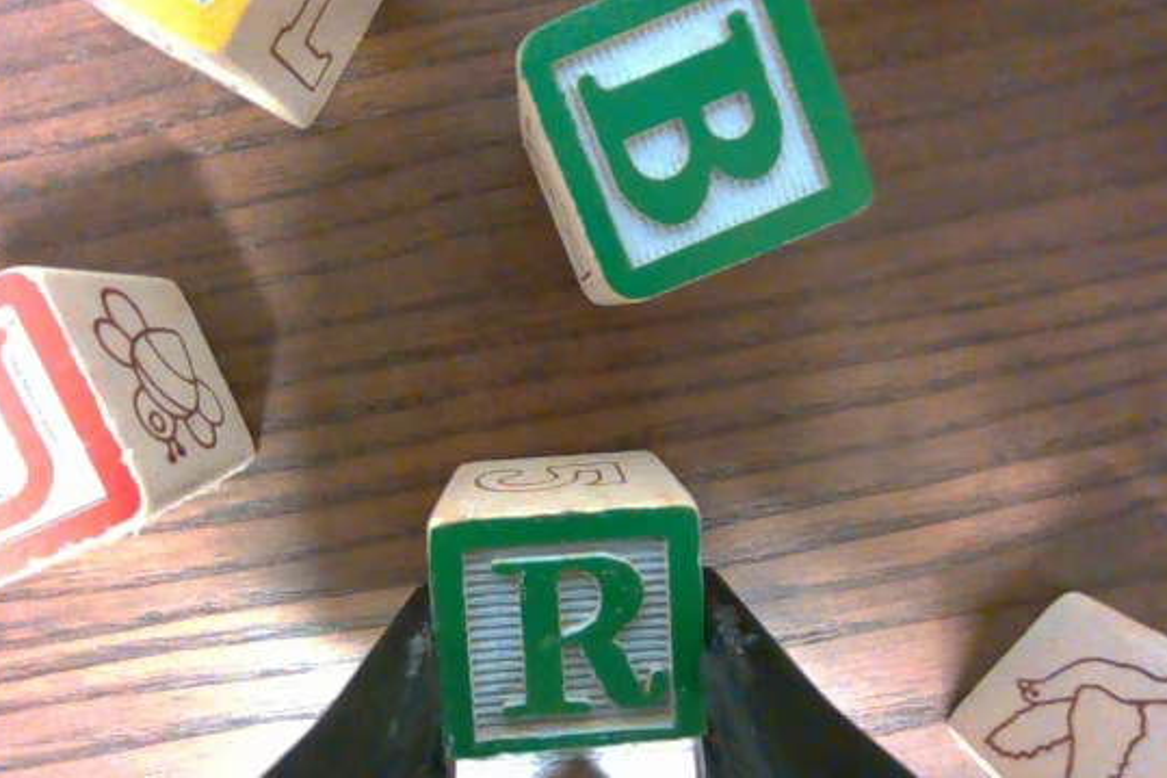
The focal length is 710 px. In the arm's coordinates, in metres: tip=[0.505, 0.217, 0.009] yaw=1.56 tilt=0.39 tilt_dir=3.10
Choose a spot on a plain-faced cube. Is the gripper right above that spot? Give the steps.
Plain-faced cube: at (1103, 703)
Spot straight below the gripper: (552, 642)
Offset right in the image: about 0.074 m
Offset up in the image: about -0.007 m
Image right, in the arm's axes = (cos(yaw), sin(yaw)) = (cos(1.56), sin(1.56)) = (0.011, 1.000)
Image up, in the arm's axes = (-sin(yaw), cos(yaw)) = (-1.000, 0.011)
Move = offset right * image right + offset up * image up = 0.074 * (0.011, 1.000) + (-0.007) * (-1.000, 0.011) = (0.008, 0.074) m
Goal = tip + move = (0.505, 0.217) + (0.008, 0.074) = (0.513, 0.291) m
Length of the move = sqrt(0.008^2 + 0.074^2) = 0.074 m
Lined up (within 0.02 m)? 0.074 >= 0.02, so no
